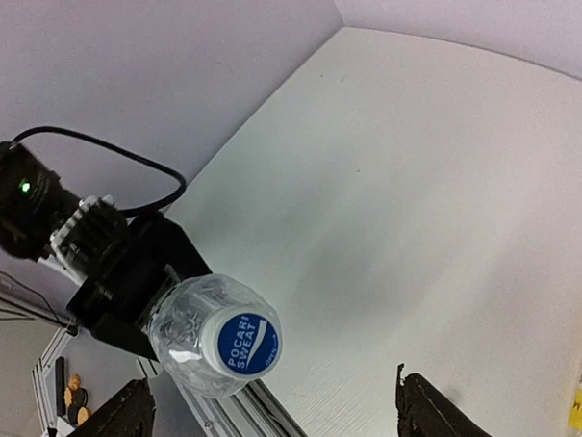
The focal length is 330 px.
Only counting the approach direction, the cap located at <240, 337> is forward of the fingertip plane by 1.2 in.
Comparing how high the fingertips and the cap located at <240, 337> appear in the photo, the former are lower.
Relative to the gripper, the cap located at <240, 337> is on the left.
